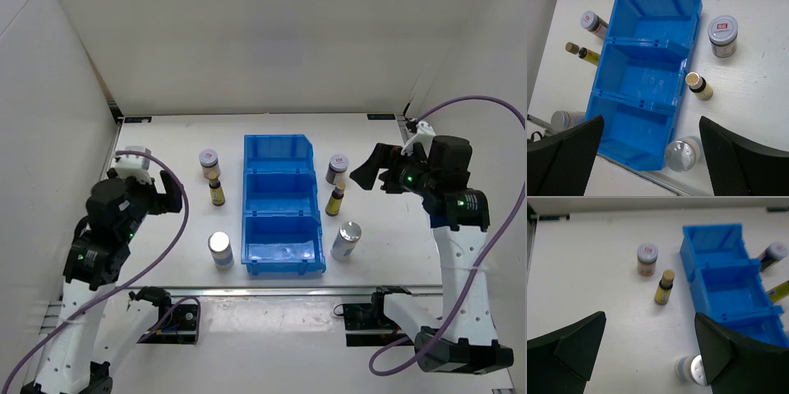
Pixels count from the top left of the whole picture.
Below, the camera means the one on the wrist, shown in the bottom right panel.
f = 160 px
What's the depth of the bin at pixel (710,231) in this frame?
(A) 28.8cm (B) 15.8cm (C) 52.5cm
(C)
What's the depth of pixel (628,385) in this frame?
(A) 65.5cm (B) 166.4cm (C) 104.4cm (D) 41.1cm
(D)
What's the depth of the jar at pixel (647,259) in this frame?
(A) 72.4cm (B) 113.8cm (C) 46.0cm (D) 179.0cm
(C)
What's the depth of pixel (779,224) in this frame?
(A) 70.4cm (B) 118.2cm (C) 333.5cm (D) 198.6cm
(A)
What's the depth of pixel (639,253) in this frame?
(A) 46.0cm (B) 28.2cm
(A)
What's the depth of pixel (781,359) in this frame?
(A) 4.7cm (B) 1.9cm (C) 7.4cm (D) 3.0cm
(A)
